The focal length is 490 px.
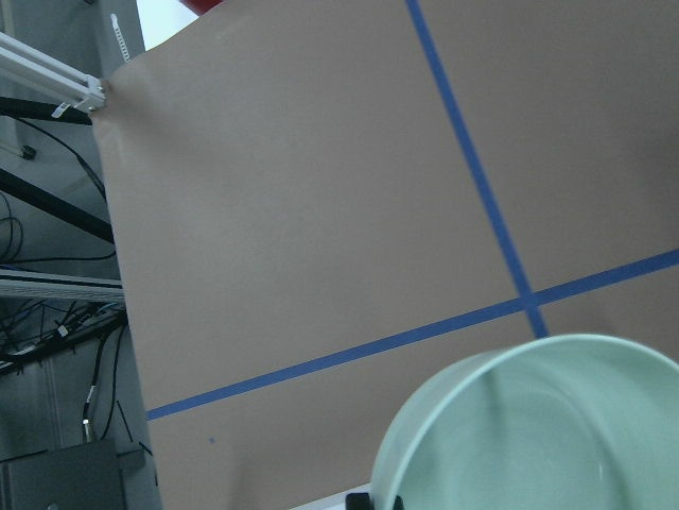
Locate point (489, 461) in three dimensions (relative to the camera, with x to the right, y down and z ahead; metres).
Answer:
(0.063, 0.086, 0.209)

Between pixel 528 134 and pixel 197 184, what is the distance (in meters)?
0.322

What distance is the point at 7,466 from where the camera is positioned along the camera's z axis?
107.5 cm

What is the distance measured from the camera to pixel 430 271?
39.1 cm

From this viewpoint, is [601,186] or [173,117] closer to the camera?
[601,186]

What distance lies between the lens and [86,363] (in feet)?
4.996

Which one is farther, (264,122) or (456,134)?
(264,122)

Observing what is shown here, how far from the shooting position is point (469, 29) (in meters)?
0.398

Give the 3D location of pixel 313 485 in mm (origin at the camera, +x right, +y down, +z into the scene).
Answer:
(-22, 191, 416)

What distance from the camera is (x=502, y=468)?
0.209 metres

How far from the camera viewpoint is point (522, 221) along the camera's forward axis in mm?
364

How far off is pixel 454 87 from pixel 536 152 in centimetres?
8.6

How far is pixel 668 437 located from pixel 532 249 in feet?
0.618

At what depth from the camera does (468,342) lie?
37.2 centimetres

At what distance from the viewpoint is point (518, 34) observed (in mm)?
380

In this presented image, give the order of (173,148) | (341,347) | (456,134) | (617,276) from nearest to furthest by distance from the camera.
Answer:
(617,276)
(456,134)
(341,347)
(173,148)

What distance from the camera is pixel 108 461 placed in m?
1.255

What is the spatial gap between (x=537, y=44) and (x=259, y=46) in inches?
10.44

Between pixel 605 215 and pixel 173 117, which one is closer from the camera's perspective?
pixel 605 215

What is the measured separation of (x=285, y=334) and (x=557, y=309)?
0.742 ft

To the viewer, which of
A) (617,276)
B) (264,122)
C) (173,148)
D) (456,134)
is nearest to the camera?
(617,276)

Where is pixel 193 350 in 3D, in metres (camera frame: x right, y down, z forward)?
(-0.145, 0.091, 0.490)

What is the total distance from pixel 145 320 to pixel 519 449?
42.2 centimetres
